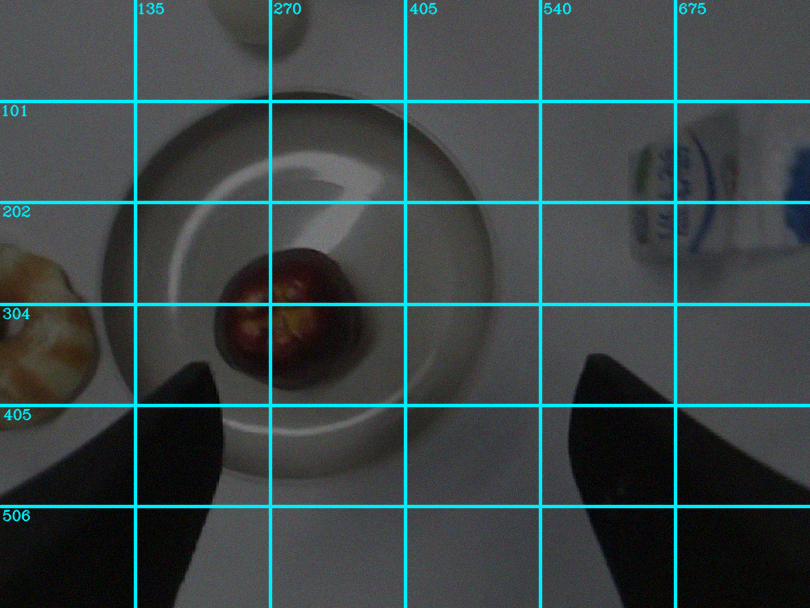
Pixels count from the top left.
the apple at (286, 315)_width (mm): 67
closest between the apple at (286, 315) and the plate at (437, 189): apple
